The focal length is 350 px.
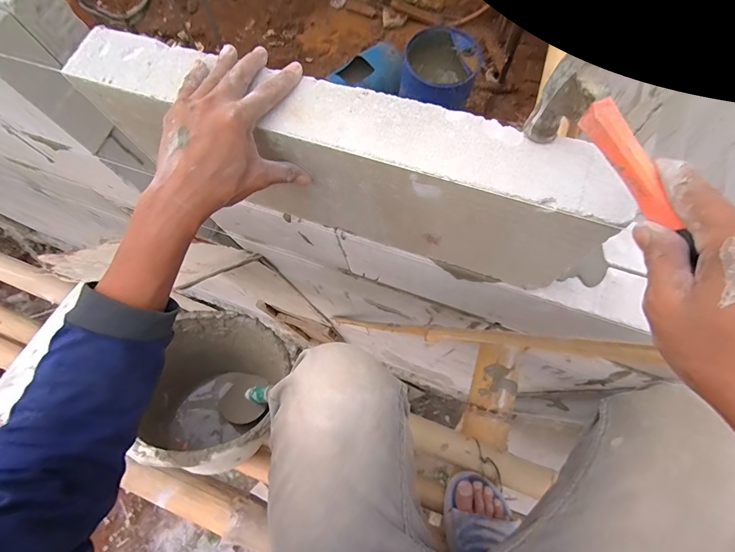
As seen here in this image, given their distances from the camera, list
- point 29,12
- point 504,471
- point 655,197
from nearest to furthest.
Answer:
point 655,197
point 29,12
point 504,471

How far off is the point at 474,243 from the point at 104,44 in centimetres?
47.4

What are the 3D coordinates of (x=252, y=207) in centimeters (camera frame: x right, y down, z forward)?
(-18.1, -10.9, 55.8)

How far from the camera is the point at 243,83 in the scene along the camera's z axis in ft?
1.13

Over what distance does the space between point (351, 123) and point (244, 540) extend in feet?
2.31

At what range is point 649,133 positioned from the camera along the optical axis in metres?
1.77

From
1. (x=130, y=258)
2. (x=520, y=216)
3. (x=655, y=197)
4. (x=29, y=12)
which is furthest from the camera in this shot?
(x=29, y=12)

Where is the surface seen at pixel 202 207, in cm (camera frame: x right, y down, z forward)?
(-14.7, -6.1, 31.4)

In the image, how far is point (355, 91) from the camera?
0.35 meters

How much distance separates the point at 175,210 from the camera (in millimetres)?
304

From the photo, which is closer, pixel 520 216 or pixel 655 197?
pixel 655 197

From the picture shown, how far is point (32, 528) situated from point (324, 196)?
386 mm

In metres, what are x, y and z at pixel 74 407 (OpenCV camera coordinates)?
(-0.228, 0.102, 0.275)

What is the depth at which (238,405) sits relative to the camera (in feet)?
2.37

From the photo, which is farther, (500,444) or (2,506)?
(500,444)

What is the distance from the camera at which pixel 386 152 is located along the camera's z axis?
32.8cm

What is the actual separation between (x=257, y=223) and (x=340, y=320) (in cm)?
63.3

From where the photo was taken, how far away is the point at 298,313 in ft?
5.57

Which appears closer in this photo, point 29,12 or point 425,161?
point 425,161

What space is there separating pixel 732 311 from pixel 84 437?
0.43 meters

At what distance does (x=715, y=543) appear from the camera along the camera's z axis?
311 millimetres

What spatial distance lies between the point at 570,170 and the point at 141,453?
606 mm

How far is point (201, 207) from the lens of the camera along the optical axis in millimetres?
314
